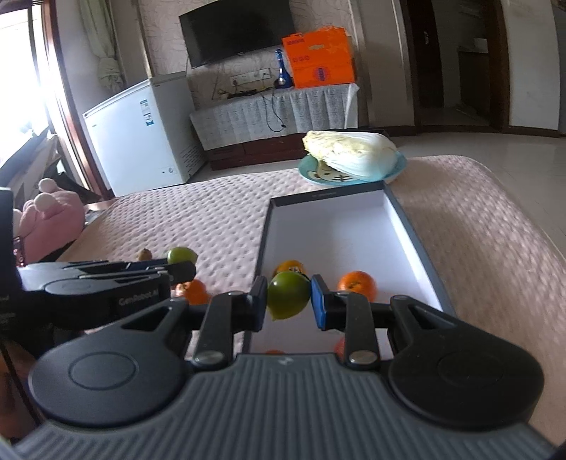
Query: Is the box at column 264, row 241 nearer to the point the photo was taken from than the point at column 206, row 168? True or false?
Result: true
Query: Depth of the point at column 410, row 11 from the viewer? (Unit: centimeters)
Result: 214.4
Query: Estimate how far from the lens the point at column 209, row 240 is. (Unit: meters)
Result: 0.409
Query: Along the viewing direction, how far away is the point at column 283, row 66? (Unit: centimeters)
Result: 174.5
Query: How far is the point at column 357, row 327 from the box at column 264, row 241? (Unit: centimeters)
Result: 25.2
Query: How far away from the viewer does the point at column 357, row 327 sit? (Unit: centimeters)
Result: 7.1
